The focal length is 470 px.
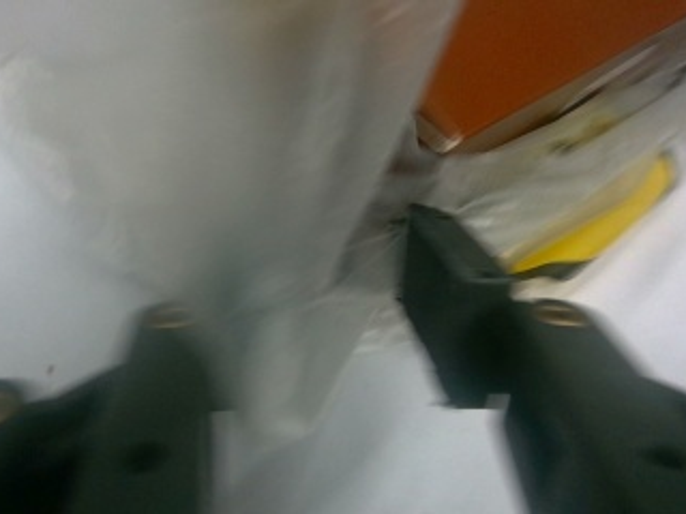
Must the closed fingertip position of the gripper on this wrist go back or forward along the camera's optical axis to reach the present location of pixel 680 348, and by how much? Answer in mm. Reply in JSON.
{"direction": "forward", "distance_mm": 52}

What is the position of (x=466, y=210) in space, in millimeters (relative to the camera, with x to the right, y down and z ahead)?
(30, -11, 117)

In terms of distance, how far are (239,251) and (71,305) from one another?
0.04m

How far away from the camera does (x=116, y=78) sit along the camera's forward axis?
0.374 feet

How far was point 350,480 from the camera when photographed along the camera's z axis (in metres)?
0.11

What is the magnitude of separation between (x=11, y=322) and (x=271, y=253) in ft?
0.21

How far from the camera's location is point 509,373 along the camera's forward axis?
0.07m

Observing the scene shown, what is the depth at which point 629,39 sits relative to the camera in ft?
0.40

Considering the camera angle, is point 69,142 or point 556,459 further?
point 69,142

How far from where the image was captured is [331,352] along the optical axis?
110 millimetres

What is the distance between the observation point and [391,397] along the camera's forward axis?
0.410 feet

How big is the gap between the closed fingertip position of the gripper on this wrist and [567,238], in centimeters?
8.2

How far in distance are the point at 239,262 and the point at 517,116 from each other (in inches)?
2.72

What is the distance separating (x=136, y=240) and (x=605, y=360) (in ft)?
0.31

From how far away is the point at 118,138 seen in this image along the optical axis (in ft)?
0.36

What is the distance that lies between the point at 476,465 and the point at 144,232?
104 mm

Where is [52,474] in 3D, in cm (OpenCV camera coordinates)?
(-3.9, 2.9, 5.8)

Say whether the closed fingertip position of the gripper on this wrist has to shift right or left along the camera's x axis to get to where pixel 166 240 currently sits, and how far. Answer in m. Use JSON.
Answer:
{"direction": "left", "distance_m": 0.043}

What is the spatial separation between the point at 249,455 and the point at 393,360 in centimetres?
4.2

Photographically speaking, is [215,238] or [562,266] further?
[562,266]

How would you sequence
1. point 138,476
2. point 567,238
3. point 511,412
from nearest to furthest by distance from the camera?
point 138,476, point 511,412, point 567,238

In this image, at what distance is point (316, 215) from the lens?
10.5 centimetres

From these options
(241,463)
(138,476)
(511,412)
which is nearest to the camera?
(138,476)

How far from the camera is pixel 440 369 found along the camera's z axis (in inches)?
3.32

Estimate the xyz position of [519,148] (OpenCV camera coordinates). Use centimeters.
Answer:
(4.2, -2.6, 11.4)

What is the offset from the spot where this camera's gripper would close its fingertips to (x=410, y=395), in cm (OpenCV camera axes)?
(1.7, 3.1, 1.4)
